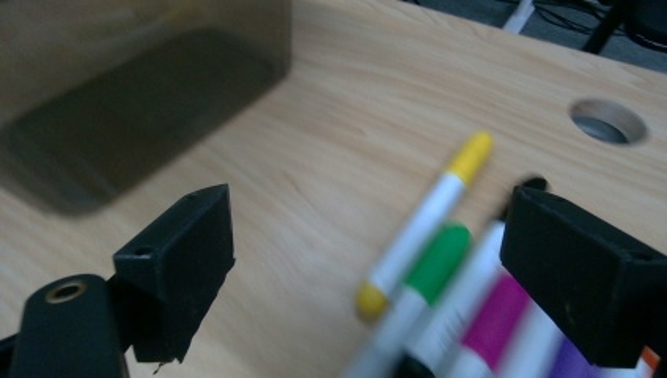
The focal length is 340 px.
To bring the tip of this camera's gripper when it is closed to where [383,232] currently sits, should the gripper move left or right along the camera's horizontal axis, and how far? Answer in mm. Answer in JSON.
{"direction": "right", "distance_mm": 19}

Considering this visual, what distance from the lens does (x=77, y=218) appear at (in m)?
0.19

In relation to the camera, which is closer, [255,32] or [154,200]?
[154,200]

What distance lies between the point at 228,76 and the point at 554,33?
1.66 m

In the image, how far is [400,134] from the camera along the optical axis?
0.761 feet

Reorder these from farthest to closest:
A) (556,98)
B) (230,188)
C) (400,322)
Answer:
(556,98) → (230,188) → (400,322)

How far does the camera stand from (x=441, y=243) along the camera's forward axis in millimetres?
167

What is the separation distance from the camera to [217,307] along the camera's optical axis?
16.2cm

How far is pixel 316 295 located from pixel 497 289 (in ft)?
0.28

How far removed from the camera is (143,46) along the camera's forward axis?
0.29m

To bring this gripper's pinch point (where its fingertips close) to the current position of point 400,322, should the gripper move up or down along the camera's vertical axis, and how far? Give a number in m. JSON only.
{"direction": "down", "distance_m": 0.048}

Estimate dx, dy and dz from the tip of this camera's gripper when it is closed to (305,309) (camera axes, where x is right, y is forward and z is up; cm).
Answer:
(-2.1, 5.0, -4.9)

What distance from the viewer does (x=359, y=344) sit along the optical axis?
153 millimetres

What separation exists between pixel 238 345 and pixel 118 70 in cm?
24.3

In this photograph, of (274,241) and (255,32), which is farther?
(255,32)

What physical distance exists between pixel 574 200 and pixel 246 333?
0.20 meters

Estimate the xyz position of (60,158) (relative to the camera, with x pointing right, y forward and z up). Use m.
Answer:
(-0.176, 0.219, 0.020)

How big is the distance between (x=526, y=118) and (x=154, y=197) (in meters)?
0.25

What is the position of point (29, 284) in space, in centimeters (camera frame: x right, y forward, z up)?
(-15.2, 17.0, -4.7)

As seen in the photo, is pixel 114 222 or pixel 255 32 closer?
pixel 114 222

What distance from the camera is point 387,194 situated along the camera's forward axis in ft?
0.67

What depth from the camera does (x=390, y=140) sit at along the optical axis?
229mm

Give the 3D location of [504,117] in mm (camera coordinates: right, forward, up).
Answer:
(123, 242, 52)

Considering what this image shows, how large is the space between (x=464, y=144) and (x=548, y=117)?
0.07 meters

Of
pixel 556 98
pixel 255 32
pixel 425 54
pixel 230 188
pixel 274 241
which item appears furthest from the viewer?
pixel 255 32

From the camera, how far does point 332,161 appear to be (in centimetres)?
21.8

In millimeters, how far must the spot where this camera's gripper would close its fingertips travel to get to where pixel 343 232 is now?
77
